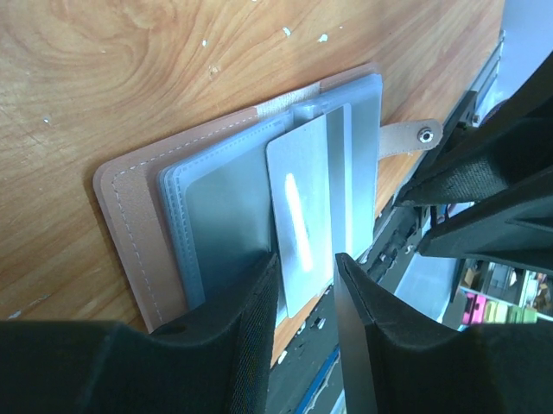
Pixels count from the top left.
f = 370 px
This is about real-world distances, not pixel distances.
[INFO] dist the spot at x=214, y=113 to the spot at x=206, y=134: 0.008 meters.
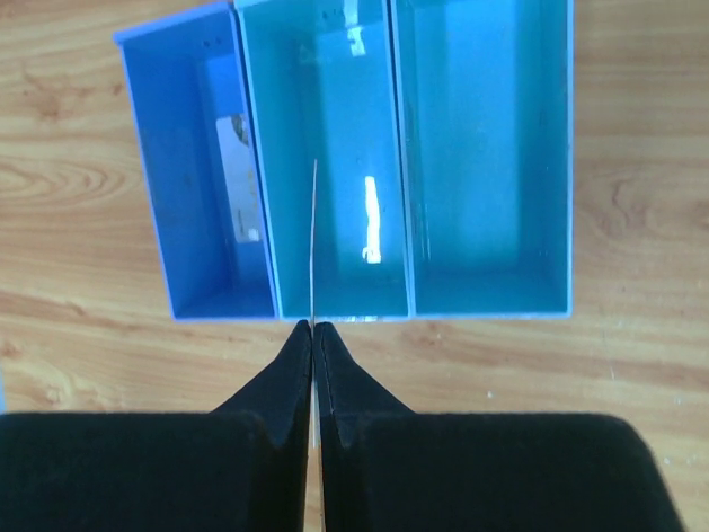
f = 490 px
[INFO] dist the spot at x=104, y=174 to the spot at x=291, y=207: 0.184 meters.
